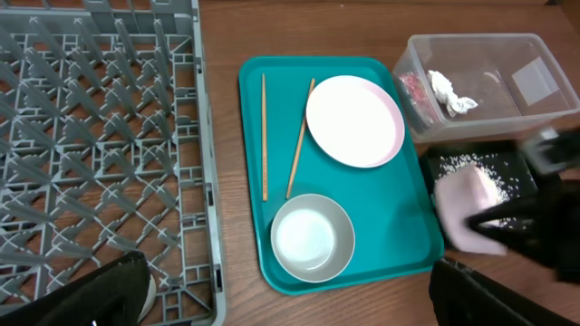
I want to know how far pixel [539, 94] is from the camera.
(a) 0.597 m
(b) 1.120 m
(a) 0.597 m

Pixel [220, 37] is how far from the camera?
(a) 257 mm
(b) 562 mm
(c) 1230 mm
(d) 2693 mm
(b) 562 mm

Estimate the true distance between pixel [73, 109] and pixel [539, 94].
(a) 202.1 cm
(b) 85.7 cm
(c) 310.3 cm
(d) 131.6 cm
(b) 85.7 cm

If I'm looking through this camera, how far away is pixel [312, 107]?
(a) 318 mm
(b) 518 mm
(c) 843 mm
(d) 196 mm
(b) 518 mm

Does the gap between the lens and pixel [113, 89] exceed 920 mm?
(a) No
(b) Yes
(a) No

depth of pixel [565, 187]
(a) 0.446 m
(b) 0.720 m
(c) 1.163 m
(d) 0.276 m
(d) 0.276 m

